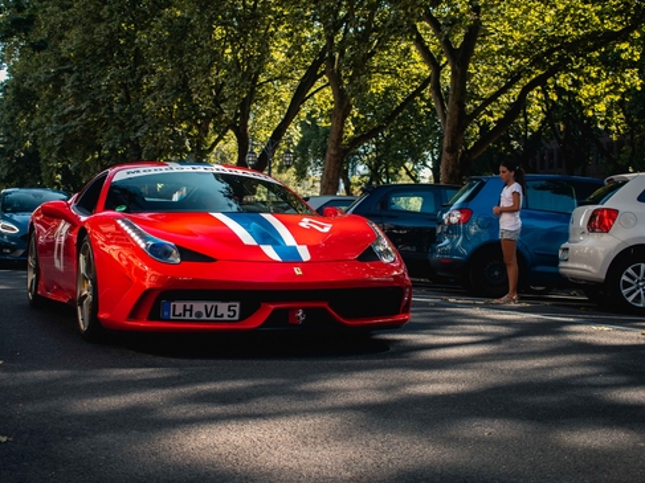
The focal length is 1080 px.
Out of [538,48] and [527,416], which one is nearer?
[527,416]

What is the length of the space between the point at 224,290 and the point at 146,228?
0.83 meters

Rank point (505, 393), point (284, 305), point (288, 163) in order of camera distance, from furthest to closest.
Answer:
point (288, 163), point (284, 305), point (505, 393)

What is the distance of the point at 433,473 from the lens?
417cm

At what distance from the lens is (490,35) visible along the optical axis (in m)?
34.8

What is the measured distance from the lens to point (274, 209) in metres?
8.49

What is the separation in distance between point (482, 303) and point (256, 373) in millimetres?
6271

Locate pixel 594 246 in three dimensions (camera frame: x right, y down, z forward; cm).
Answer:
(297, 6, 1189)

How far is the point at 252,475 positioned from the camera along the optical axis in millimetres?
4088

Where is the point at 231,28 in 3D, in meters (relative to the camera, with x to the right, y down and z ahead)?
(-3.18, -7.41, 37.37)

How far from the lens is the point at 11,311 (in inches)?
412

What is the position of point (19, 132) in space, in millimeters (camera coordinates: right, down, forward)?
(-15727, -5630, 55613)

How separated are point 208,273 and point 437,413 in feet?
7.14

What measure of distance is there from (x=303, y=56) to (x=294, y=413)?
35143mm

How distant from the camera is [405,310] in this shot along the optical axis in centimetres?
776

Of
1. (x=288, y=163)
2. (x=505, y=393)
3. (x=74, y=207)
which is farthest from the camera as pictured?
(x=288, y=163)

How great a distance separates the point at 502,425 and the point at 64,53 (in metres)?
38.1

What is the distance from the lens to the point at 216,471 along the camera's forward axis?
4.15m

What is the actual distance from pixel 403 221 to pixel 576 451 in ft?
40.3

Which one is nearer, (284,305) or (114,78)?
(284,305)

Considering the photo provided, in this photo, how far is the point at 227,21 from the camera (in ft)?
121

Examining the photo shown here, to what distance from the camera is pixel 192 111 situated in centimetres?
3682

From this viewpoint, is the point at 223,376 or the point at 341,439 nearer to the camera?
the point at 341,439
